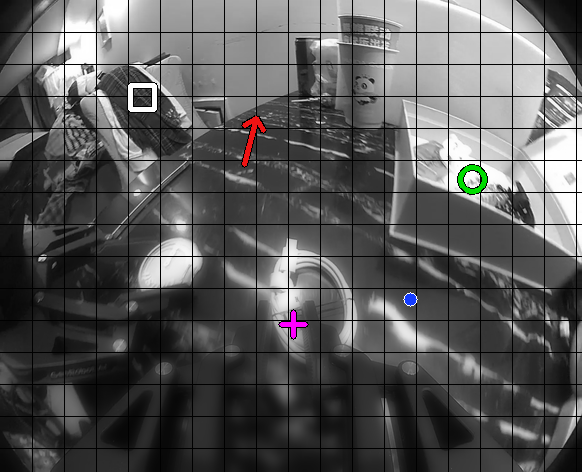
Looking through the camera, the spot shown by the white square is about 55cm away.
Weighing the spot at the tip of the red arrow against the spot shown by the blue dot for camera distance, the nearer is the spot shown by the blue dot.
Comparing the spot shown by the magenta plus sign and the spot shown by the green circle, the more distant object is the spot shown by the green circle.
